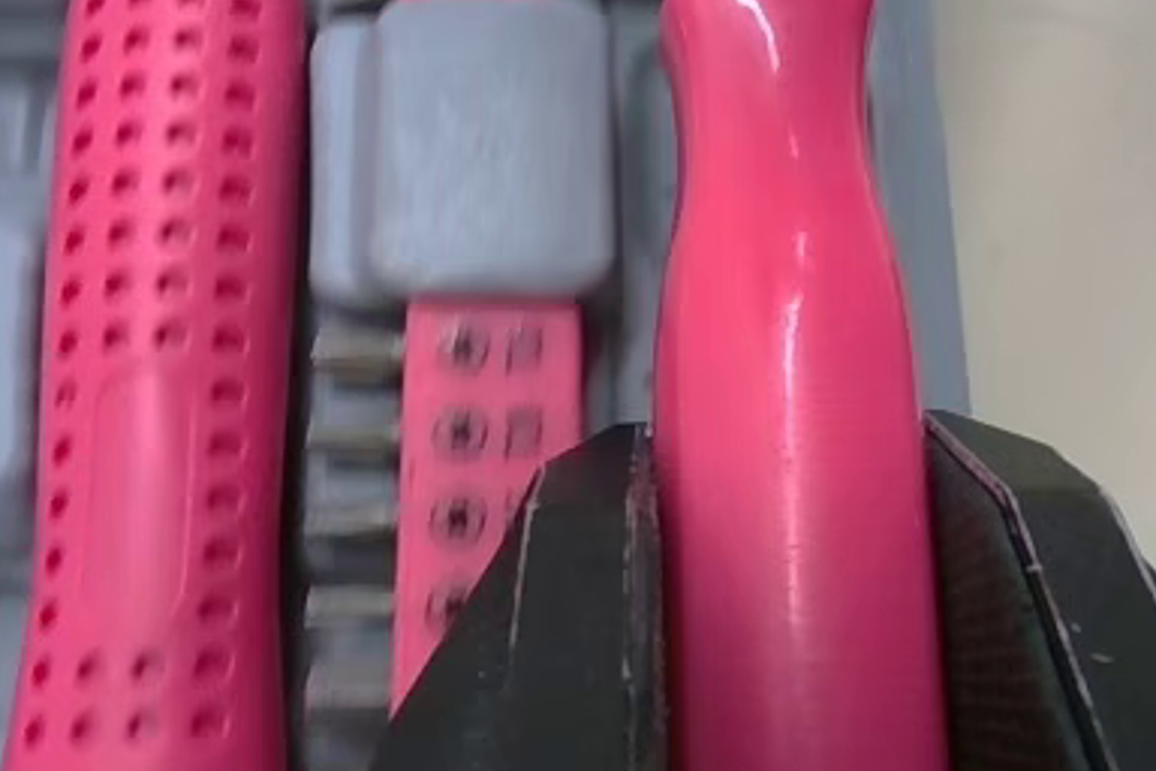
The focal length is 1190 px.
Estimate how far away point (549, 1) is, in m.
0.110
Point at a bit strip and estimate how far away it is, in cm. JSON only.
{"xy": [480, 383], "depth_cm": 10.2}
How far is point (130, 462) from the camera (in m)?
0.096
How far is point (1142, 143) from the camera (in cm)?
13.0
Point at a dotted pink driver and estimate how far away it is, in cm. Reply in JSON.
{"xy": [149, 341], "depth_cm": 10.0}
